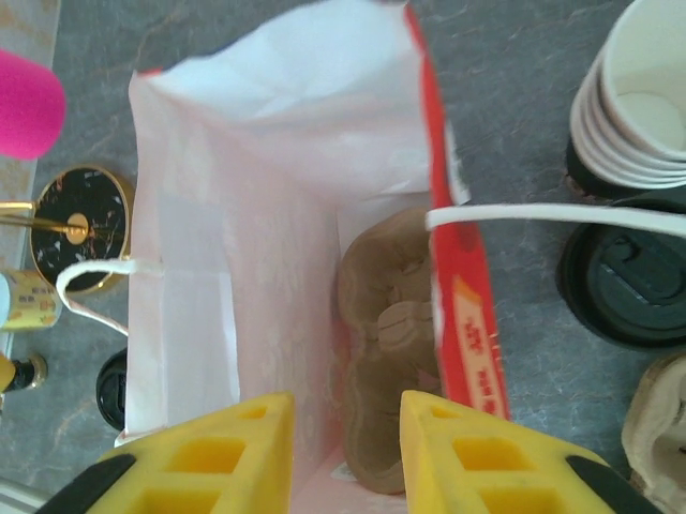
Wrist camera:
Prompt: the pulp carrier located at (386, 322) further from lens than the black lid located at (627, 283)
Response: Yes

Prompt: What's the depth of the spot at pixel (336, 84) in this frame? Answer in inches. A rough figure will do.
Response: Roughly 7 inches

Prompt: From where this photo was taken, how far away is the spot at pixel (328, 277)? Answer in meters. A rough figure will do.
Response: Roughly 0.36 meters

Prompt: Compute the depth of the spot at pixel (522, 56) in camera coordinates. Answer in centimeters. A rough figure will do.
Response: Roughly 38 centimeters

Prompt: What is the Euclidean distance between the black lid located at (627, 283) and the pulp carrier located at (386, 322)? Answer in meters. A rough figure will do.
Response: Roughly 0.15 meters

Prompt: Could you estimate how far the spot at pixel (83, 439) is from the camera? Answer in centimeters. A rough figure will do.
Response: Roughly 49 centimeters

